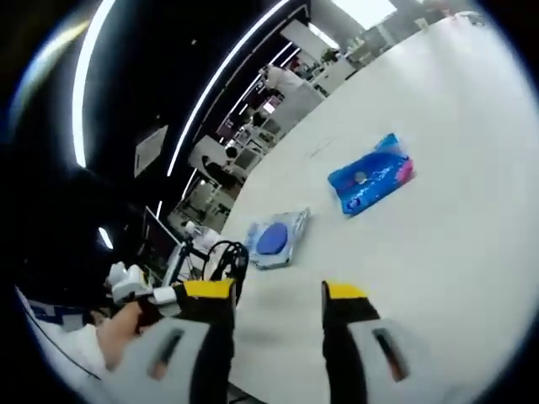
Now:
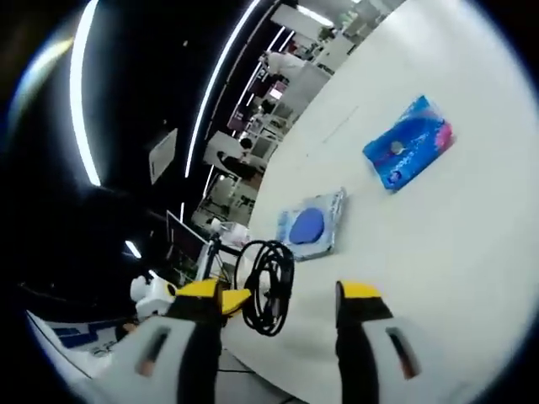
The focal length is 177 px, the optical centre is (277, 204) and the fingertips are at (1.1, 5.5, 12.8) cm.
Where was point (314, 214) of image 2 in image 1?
[280, 228]
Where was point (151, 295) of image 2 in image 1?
[128, 279]
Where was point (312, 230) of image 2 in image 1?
[276, 243]
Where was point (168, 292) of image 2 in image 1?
[144, 279]
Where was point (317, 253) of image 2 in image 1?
[277, 264]
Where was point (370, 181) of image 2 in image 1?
[332, 205]
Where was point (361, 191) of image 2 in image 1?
[323, 213]
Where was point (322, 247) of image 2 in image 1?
[282, 259]
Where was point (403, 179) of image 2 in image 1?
[361, 206]
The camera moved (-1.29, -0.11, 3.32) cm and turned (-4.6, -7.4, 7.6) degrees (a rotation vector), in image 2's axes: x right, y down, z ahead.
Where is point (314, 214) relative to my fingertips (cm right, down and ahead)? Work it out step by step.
Match in image 1: (280, 228)
Lens distortion: small
Corrected for the turn = (280, 228) rotated by (4.6, 7.4, -7.6) degrees = (305, 212)
Shift in x = 305 - 314 = -9 px, too small to triangulate
Depth by eye ~ 33.0 cm
Right of the camera = (x - centre x) * depth / focal length = (314 - 277) * 33.0 / 177 = 6.9 cm
Down from the camera = (y - centre y) * depth / focal length = (214 - 204) * 33.0 / 177 = 1.9 cm
Offset = (right, down, depth) - fingertips = (6.9, 1.9, 33.0) - (1.1, 5.5, 12.8) = (5.8, -3.6, 20.2) cm
Between the fingers? no
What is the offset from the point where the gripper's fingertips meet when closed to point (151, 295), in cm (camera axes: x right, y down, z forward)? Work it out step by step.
Match in image 1: (128, 279)
Lens distortion: too large to triangulate
Depth by eye ~ 18.1 cm
Right of the camera ~ -18.2 cm
Down from the camera ~ 13.1 cm
Offset = (right, down, depth) - fingertips = (-18.2, 13.1, 18.1) - (1.1, 5.5, 12.8) = (-19.3, 7.6, 5.3) cm
Between the fingers? no
